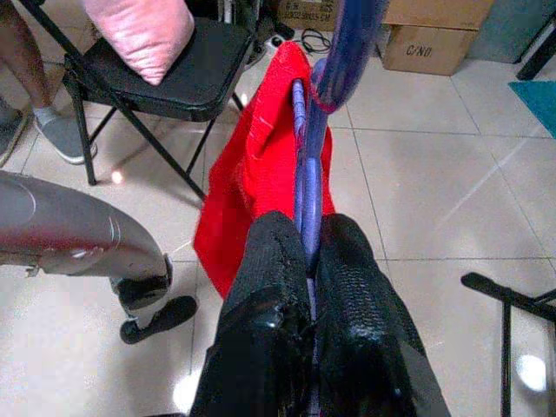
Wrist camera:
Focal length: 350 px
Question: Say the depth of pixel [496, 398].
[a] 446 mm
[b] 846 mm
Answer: b

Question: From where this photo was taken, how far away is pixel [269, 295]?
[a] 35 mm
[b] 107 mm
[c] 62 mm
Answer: c

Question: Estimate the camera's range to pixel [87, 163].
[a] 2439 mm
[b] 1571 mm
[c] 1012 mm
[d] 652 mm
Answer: c

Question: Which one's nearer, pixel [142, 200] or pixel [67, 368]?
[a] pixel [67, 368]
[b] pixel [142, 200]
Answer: a

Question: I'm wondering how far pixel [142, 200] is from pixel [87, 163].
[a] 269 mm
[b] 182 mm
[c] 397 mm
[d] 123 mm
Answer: b

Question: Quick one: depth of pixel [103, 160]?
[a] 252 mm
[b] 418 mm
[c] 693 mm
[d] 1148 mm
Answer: d

